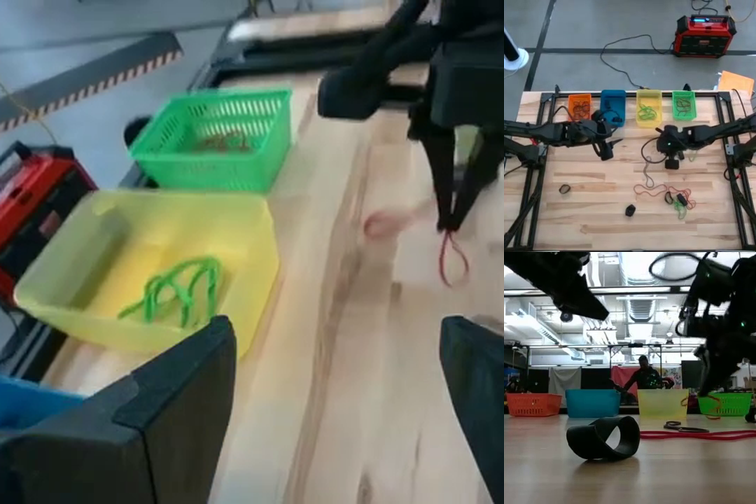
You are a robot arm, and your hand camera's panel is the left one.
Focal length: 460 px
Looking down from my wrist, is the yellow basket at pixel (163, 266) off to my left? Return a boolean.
true
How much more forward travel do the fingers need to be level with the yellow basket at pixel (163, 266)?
29.6 centimeters
